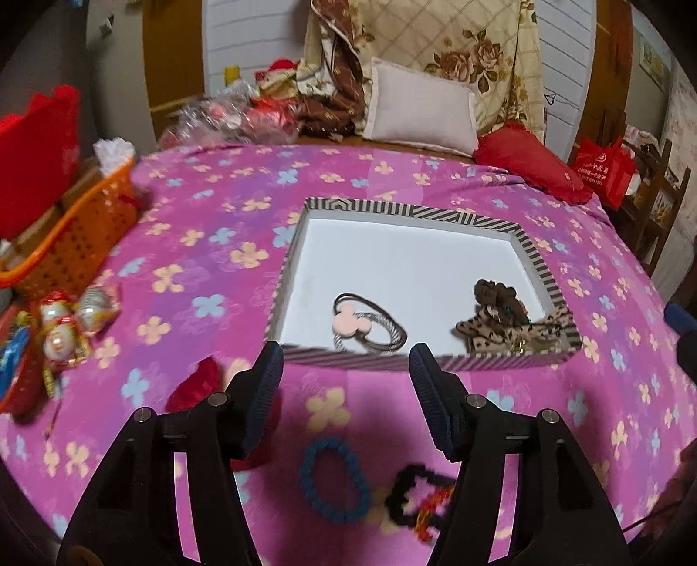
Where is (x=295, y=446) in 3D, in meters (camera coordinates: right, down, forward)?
(-0.038, 0.126, 0.180)

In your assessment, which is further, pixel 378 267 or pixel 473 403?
pixel 378 267

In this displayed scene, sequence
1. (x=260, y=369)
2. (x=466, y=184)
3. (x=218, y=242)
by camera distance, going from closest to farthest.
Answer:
(x=260, y=369)
(x=218, y=242)
(x=466, y=184)

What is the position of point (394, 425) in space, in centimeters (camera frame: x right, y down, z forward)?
(4.1, 11.5, 19.5)

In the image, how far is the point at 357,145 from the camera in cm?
75.4

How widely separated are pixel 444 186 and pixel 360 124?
19.31 inches

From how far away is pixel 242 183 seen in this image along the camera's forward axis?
1.524ft

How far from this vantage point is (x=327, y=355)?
20.7 centimetres

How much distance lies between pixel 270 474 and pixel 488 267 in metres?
0.35

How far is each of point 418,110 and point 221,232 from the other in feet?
2.51

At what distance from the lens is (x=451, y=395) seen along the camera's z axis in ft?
0.26

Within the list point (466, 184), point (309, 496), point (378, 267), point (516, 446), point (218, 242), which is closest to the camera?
point (516, 446)

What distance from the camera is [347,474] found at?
0.17 m

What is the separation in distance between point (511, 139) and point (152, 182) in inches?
41.53

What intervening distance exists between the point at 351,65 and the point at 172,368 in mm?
973

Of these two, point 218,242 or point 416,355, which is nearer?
point 416,355

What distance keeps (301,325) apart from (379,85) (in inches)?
36.23

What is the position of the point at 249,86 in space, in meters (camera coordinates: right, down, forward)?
(-0.333, -0.693, 0.703)

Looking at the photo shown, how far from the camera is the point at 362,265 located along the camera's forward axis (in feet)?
1.04

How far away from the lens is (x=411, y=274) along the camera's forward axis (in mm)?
312

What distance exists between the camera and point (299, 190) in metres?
0.45

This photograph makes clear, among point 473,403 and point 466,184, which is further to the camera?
point 466,184

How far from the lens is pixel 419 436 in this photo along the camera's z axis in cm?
18.9
